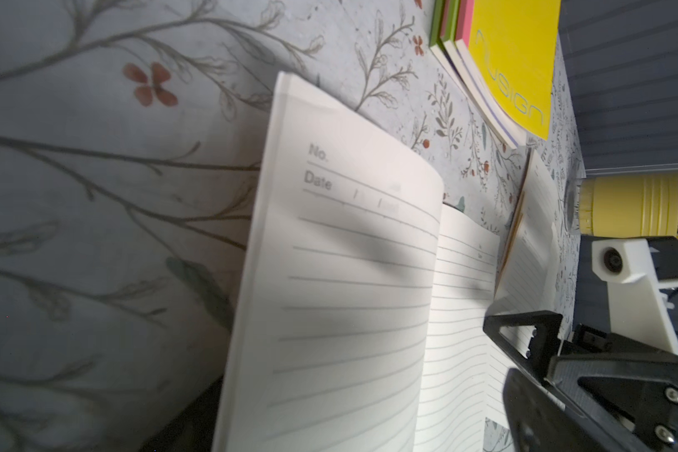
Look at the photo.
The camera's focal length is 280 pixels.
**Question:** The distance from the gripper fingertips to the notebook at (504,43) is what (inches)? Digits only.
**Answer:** 9.5

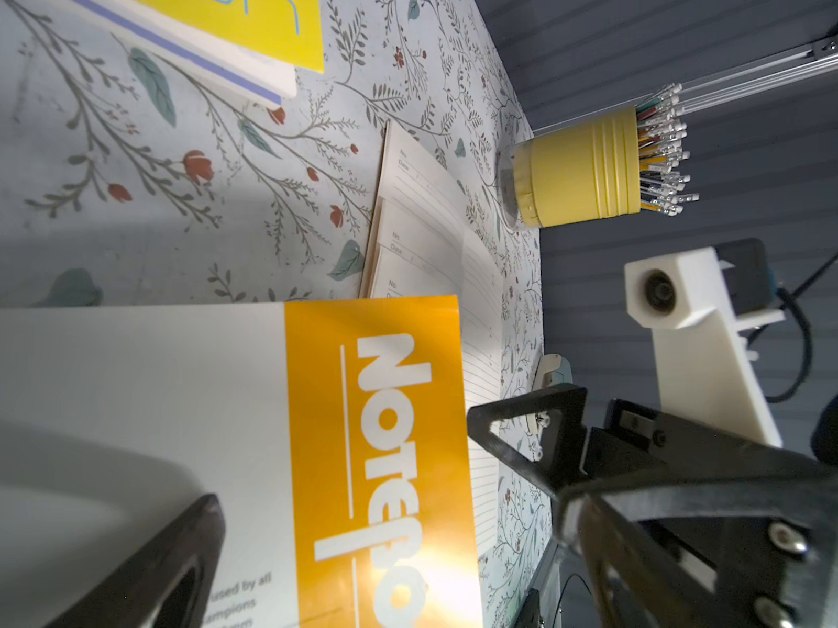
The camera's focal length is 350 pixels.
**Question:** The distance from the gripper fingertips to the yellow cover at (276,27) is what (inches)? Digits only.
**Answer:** 6.2

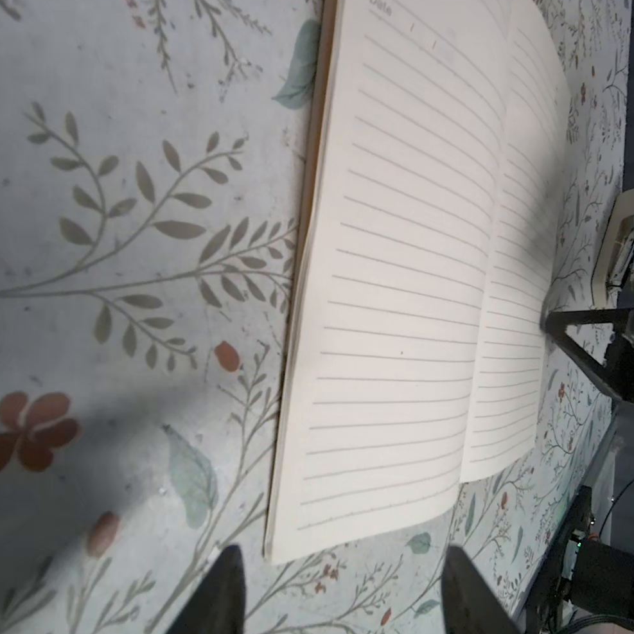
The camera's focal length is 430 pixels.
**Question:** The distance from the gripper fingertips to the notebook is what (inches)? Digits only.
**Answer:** 5.4

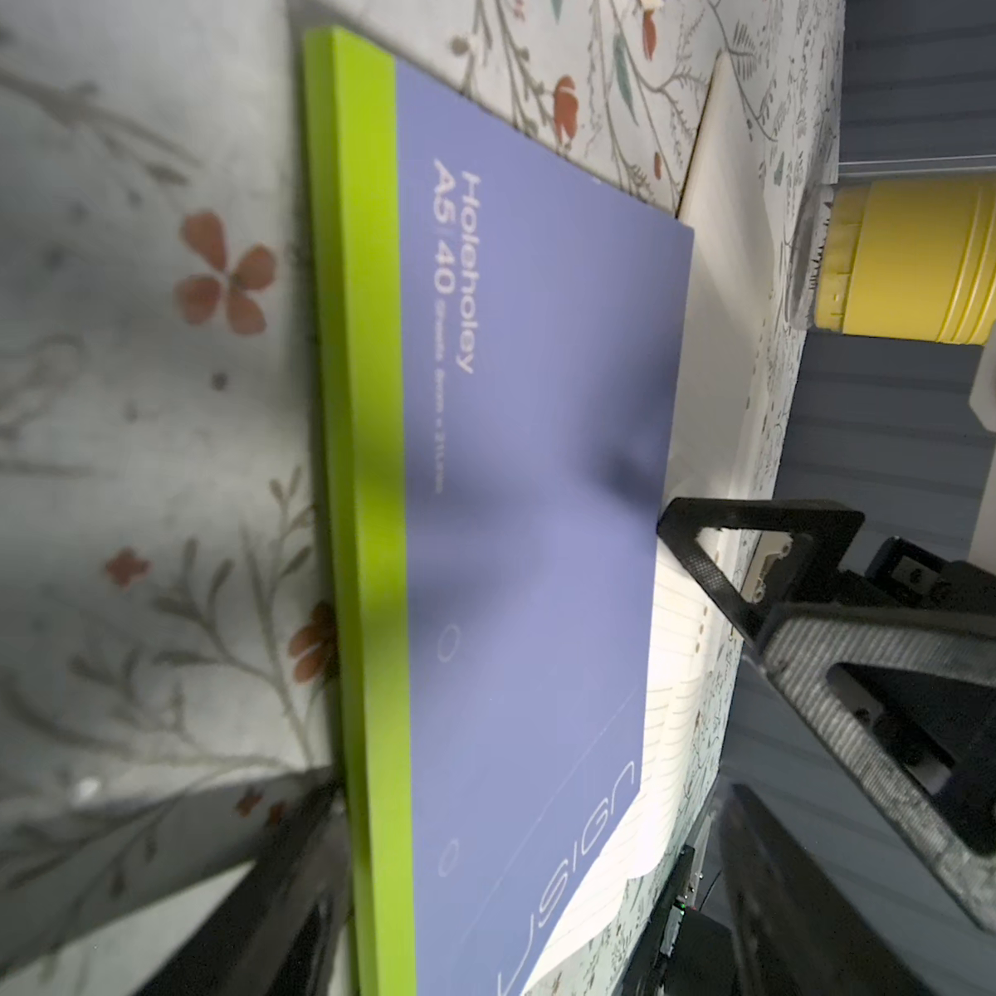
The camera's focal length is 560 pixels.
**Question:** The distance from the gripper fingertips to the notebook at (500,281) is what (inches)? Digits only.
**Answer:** 3.4

